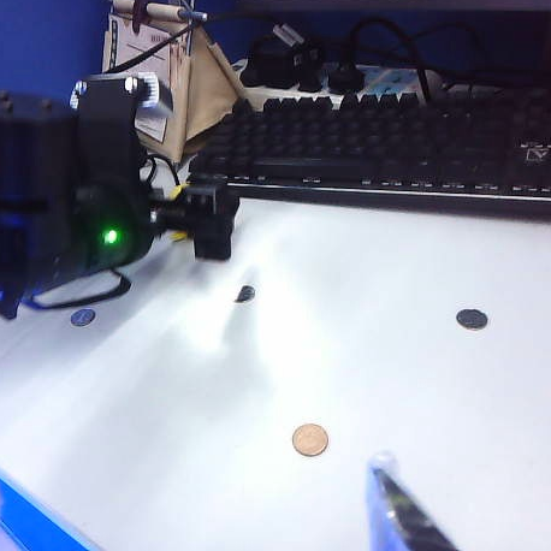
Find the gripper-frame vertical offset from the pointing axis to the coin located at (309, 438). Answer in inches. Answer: 6.7 inches down
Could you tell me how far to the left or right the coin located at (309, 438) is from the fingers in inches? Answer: 2.0 inches to the right
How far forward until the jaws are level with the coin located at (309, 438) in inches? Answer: approx. 6.0 inches
